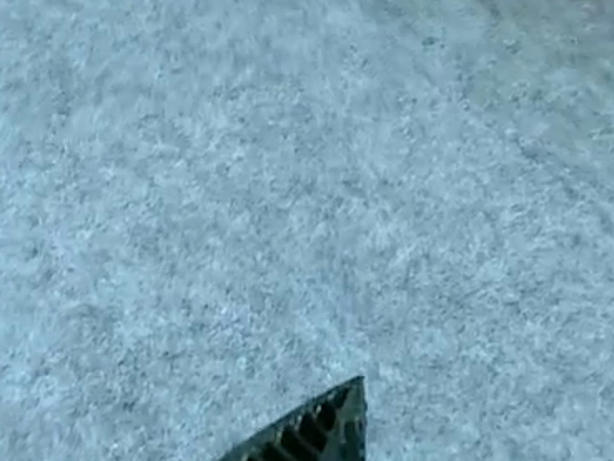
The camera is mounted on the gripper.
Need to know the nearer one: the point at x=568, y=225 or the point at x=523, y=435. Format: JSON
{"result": "point at x=523, y=435"}

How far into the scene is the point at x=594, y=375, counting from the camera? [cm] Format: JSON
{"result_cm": 20.1}

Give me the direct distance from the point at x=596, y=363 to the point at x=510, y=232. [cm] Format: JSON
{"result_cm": 5.5}

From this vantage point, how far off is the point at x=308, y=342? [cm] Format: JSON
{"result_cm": 22.8}

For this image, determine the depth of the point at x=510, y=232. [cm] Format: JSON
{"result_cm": 24.0}

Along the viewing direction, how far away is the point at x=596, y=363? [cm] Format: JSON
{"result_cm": 20.3}

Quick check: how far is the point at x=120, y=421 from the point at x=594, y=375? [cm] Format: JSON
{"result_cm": 13.7}

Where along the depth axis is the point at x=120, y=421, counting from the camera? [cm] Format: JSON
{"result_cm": 22.3}

